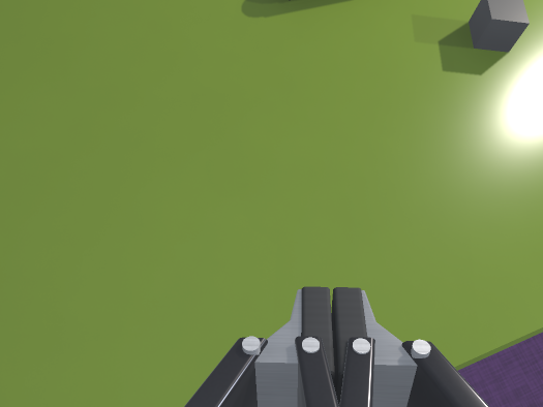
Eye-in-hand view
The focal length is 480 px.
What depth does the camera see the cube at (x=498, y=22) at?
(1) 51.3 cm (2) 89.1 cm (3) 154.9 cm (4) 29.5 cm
4
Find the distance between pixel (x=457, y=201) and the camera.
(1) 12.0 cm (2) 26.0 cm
2
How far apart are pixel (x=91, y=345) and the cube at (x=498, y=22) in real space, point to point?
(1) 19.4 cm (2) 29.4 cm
2
